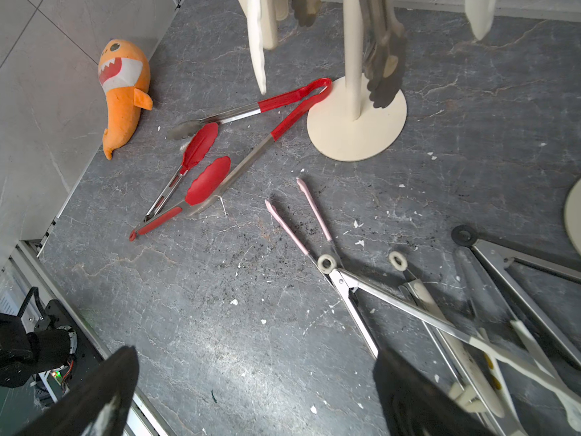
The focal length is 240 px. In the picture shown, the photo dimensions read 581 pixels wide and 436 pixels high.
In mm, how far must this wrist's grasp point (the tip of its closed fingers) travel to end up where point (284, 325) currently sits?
257

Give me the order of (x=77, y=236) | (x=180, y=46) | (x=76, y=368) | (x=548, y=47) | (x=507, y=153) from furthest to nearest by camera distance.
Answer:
(x=180, y=46) → (x=77, y=236) → (x=76, y=368) → (x=548, y=47) → (x=507, y=153)

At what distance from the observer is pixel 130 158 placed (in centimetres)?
48.3

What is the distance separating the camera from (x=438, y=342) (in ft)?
0.94

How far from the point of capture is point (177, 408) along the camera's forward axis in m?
0.34

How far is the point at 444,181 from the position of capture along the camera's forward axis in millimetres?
339

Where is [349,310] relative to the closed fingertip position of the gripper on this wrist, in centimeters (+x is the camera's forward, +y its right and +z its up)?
(20.7, 8.0, -5.1)

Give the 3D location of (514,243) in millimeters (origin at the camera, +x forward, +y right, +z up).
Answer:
(308, 246, -26)

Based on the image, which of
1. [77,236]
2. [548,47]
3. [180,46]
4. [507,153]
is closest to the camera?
[507,153]

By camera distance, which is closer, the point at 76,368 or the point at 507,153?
the point at 507,153

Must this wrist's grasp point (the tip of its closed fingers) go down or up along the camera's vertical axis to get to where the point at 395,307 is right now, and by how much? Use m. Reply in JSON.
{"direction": "down", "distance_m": 0.050}

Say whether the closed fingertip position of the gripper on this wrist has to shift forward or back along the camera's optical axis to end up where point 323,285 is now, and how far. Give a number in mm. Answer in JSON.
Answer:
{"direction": "forward", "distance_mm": 244}

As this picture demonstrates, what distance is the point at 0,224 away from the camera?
472 millimetres

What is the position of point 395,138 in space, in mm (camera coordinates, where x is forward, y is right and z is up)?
(362, 143, 104)

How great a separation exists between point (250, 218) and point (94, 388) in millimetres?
326

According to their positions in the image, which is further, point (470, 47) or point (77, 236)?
point (77, 236)

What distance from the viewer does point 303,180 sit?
0.36 meters

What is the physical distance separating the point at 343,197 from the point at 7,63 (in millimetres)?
660

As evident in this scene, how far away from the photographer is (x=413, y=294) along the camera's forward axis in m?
0.29

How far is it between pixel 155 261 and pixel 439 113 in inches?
19.23

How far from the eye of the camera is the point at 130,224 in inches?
17.38

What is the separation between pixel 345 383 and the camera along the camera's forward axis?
0.31 meters

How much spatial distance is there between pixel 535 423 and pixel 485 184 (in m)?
0.23

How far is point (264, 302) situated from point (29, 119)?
24.11 inches

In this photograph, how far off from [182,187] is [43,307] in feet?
1.25

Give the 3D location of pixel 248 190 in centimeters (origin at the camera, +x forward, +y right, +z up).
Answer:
(40.0, -7.3, 4.3)

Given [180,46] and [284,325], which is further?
[180,46]
